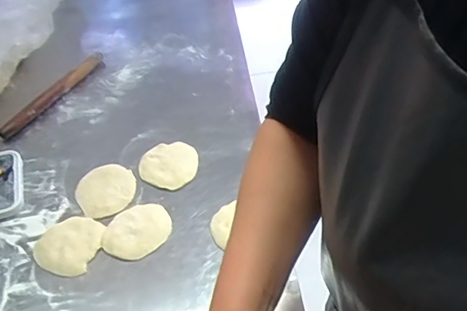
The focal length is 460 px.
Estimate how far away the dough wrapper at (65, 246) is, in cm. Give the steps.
Endpoints: (33, 247), (101, 247)
Real size ~ 10.2 cm
Size in the image = 101 - 33 = 68 px
Distance from the camera = focal length * real size / size in the image = 460 * 10.2 / 68 = 69.0 cm
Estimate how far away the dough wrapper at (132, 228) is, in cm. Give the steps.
Endpoints: (103, 232), (171, 232)
Real size ~ 10.3 cm
Size in the image = 171 - 103 = 68 px
Distance from the camera = focal length * real size / size in the image = 460 * 10.3 / 68 = 69.7 cm
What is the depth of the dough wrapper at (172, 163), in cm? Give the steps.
Endpoints: (138, 166), (198, 166)
Real size ~ 10.3 cm
Size in the image = 198 - 138 = 60 px
Distance from the camera = focal length * real size / size in the image = 460 * 10.3 / 60 = 79.0 cm
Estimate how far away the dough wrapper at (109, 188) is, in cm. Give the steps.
Endpoints: (75, 191), (136, 191)
Real size ~ 9.9 cm
Size in the image = 136 - 75 = 61 px
Distance from the camera = focal length * real size / size in the image = 460 * 9.9 / 61 = 74.7 cm
